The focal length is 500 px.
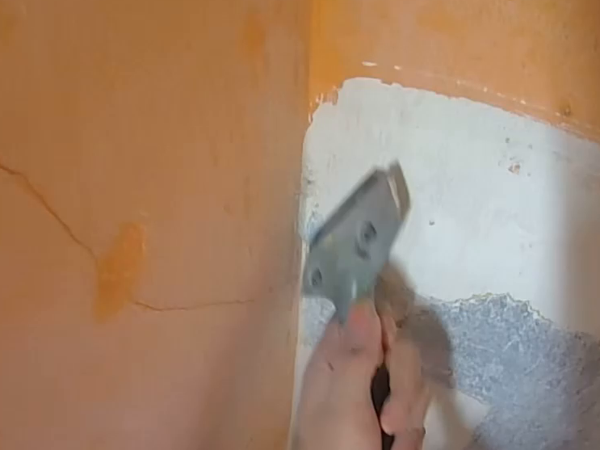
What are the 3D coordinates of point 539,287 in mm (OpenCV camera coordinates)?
(144, 35, 271)

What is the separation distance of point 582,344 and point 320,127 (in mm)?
215

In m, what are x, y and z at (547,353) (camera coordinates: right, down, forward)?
(0.168, 0.083, 0.297)

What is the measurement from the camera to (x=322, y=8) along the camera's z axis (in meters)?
0.220

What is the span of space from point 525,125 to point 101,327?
202 mm

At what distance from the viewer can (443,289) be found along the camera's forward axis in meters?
0.306

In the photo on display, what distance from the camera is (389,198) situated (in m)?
0.252

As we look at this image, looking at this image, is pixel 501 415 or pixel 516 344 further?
pixel 501 415

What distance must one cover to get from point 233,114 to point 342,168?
3.99 inches

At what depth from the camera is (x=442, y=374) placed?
355 mm

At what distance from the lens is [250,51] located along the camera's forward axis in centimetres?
18.7

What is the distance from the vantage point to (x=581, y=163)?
213 mm

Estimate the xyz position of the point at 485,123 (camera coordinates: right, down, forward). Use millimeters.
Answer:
(90, -49, 226)

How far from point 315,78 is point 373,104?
3.2 cm

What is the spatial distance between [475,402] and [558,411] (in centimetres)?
7.0

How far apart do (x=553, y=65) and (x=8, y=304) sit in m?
0.223

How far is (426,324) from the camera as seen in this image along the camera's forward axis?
1.085ft

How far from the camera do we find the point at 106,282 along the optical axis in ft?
0.488

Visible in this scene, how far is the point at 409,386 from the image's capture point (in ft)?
0.849
